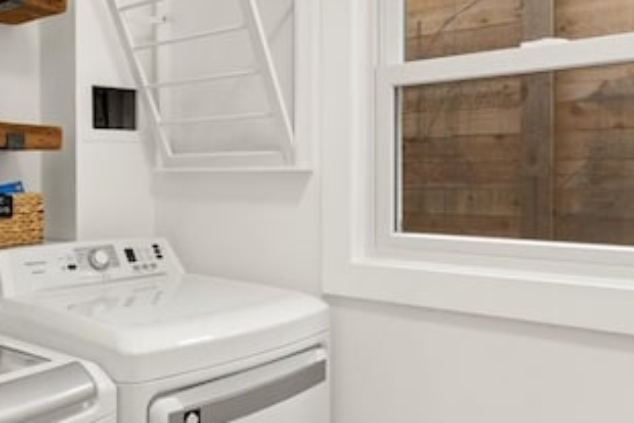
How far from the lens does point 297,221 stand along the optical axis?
2.10 metres

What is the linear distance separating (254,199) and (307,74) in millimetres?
428

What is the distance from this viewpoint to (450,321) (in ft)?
6.05

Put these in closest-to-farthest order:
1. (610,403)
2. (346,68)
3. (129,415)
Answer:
(129,415)
(610,403)
(346,68)

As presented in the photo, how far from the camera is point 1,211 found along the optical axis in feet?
6.19

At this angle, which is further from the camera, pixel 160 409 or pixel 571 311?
pixel 571 311

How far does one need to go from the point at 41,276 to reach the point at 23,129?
1.47ft

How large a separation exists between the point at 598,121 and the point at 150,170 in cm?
145

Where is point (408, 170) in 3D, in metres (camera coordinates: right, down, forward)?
(0.25, -0.12, 2.03)

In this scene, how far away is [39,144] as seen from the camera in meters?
1.97

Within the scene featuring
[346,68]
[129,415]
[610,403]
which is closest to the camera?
[129,415]

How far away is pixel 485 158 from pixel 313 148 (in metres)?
0.47

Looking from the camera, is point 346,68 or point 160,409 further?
point 346,68

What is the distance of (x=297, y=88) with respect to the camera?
2054 millimetres

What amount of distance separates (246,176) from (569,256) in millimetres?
965

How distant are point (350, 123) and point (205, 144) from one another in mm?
592

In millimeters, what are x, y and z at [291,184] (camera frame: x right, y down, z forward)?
(-84, -81, 2116)

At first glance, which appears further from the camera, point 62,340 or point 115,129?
point 115,129

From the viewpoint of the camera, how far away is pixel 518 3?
1.85 metres

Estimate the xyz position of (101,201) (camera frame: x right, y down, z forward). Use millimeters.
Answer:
(-732, -35, 2265)

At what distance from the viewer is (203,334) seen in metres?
1.49

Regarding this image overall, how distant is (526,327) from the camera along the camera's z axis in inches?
68.4

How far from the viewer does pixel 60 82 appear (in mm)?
2240
